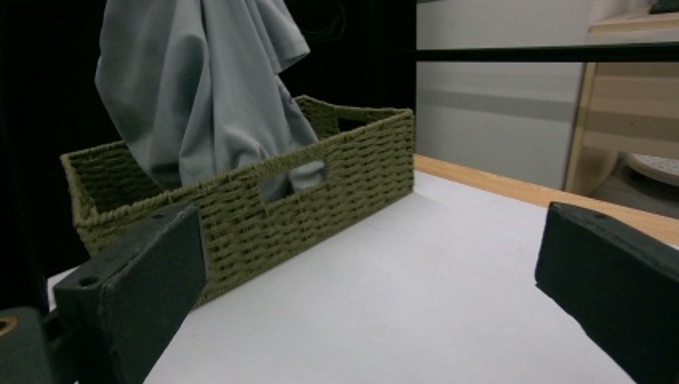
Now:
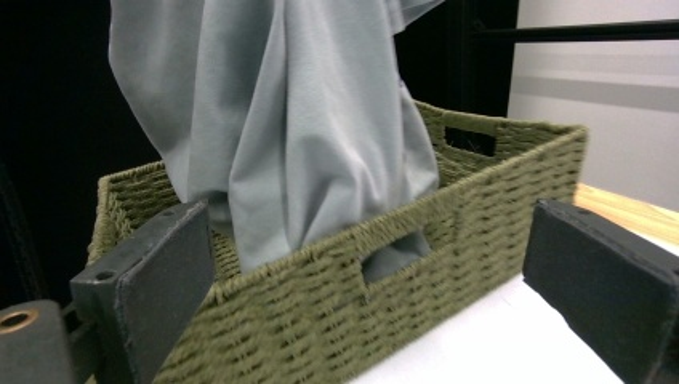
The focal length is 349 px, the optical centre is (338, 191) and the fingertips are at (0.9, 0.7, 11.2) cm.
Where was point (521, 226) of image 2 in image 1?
[374, 174]
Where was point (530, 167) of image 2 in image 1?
[374, 133]
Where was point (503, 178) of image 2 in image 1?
[355, 139]
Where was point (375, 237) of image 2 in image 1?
[268, 170]
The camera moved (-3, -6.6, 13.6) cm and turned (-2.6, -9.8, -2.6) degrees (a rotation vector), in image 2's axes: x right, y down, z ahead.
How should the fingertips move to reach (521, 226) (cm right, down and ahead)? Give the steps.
Match in image 1: (374, 174)
Lens distortion: small
Corrected for the turn = (374, 174) rotated by (2.6, 9.8, 2.6) degrees = (437, 160)
Shift in x = 437 - 521 = -84 px
Pixels from centre = 437 - 338 = 99 px
Depth = (focal length * move right - pixels from centre * move ahead) / shift = (349 * (-3) - 99 * 13.6) / (-84) = (-1047 - 1346.4) / (-84) = -2393.4 / (-84) = 28.5 cm
Right of the camera = (x - centre x) * depth / focal length = (521 - 338) * 28.5 / 349 = 14.9 cm
Down from the camera = (y - centre y) * depth / focal length = (226 - 191) * 28.5 / 349 = 2.9 cm
Offset = (right, down, depth) - fingertips = (14.9, 2.9, 28.5) - (0.9, 0.7, 11.2) = (14.0, 2.2, 17.3) cm
If I closed now, would that point be between the fingertips? no
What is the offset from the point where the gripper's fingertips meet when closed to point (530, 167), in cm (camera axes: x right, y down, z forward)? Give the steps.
Match in image 1: (374, 133)
Lens distortion: small
Corrected for the turn = (374, 133) rotated by (2.6, 9.8, 2.6) degrees = (440, 117)
Shift in x = 440 - 530 = -90 px
Pixels from centre = 440 - 338 = 102 px
Depth = (focal length * move right - pixels from centre * move ahead) / shift = (349 * (-3) - 102 * 13.6) / (-90) = (-1047 - 1387.2) / (-90) = -2434.2 / (-90) = 27.0 cm
Right of the camera = (x - centre x) * depth / focal length = (530 - 338) * 27.0 / 349 = 14.9 cm
Down from the camera = (y - centre y) * depth / focal length = (167 - 191) * 27.0 / 349 = -1.9 cm
Offset = (right, down, depth) - fingertips = (14.9, -1.9, 27.0) - (0.9, 0.7, 11.2) = (14.0, -2.6, 15.8) cm
If I closed now, would that point be between the fingertips? no
